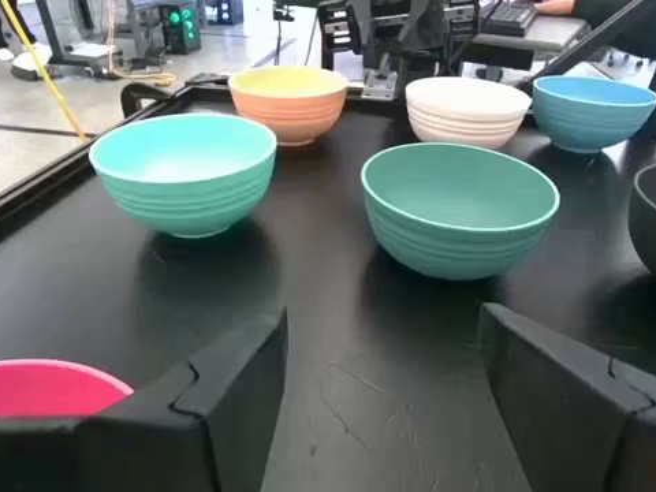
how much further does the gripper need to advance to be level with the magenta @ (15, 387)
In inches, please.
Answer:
2.1 inches
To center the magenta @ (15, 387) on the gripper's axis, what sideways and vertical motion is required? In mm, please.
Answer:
Left by 146 millimetres, then down by 59 millimetres
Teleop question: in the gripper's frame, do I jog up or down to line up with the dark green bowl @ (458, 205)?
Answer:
Down
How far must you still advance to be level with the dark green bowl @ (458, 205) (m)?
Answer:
0.303 metres
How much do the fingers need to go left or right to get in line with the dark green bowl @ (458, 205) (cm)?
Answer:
Right by 9.4 centimetres
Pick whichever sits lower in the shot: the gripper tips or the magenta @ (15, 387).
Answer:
The magenta @ (15, 387)
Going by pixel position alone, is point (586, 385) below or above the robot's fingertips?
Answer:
Below
